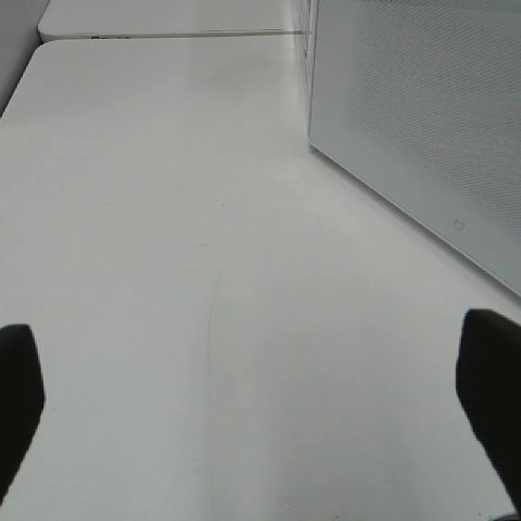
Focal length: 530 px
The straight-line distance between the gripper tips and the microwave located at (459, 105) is 28.2 cm.
